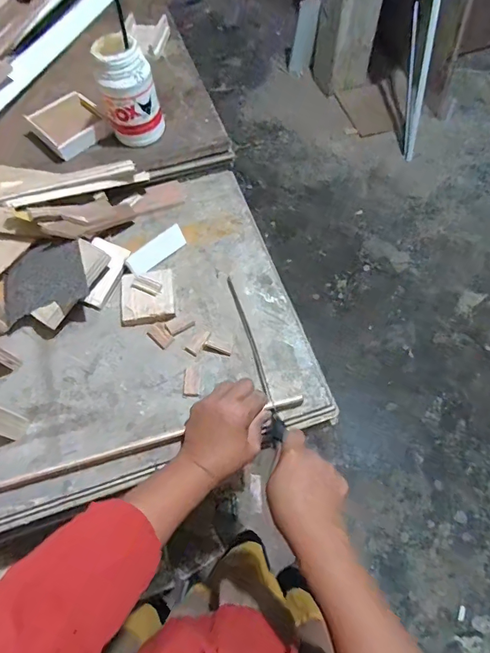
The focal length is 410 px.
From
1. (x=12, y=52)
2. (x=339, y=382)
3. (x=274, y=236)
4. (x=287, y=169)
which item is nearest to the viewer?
(x=12, y=52)

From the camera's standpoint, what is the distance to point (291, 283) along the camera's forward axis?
5.266 feet

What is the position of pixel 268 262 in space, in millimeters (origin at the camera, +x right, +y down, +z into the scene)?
(35, -96, 612)

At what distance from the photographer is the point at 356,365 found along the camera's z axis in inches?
57.65

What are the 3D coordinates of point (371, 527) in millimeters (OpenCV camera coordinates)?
(365, 580, 1180)

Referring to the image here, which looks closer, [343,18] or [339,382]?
[339,382]

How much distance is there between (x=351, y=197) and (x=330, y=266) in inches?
16.33

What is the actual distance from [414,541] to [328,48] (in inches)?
84.96

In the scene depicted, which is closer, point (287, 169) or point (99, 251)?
point (99, 251)

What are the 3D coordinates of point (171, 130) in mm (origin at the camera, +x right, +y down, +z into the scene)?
(-122, -324, 674)

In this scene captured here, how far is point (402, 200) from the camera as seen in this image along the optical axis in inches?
70.41

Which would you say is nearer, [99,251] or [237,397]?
[237,397]

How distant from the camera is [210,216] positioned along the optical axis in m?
0.663

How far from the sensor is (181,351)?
54.7 cm

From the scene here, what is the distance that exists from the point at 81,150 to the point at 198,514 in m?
1.000

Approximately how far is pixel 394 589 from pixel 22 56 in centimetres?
150.5

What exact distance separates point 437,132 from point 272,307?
190.3 centimetres

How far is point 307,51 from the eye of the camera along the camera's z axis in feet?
6.921

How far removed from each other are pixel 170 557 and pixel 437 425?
0.908 metres

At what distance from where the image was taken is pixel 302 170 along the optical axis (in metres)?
1.840

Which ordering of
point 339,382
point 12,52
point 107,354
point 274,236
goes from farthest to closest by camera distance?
point 274,236
point 339,382
point 12,52
point 107,354

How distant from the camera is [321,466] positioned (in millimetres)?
428

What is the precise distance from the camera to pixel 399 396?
1.384 m
